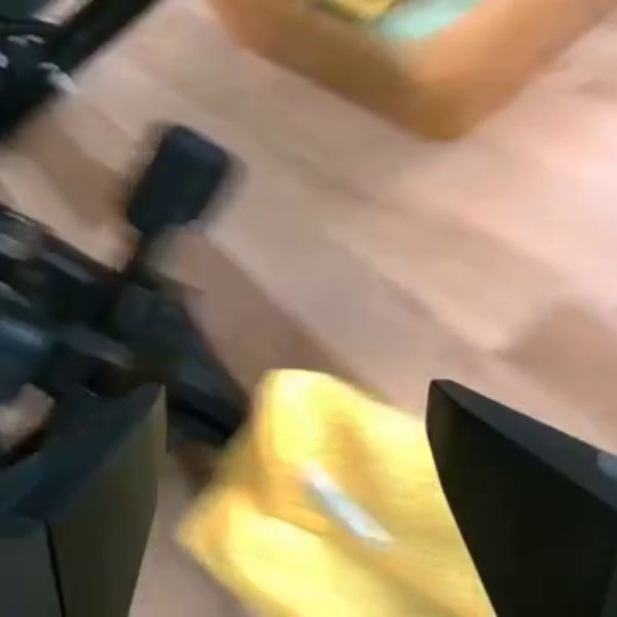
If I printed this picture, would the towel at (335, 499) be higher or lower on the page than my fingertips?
In the picture, the towel at (335, 499) appears lower than the fingertips.
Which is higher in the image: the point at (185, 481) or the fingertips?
The fingertips are higher in the image.
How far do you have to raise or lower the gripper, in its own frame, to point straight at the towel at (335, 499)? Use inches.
Move the gripper 2.4 in down.
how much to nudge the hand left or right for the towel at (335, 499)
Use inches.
Looks like 0.6 in right.
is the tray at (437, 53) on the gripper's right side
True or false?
true
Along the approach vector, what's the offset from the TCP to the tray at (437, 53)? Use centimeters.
Looks like 17.9 cm.
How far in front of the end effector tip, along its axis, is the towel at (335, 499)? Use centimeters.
About 4.8 cm along the axis.
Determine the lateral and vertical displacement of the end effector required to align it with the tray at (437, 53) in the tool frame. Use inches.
The gripper should go 2.8 in right and 3.0 in up.
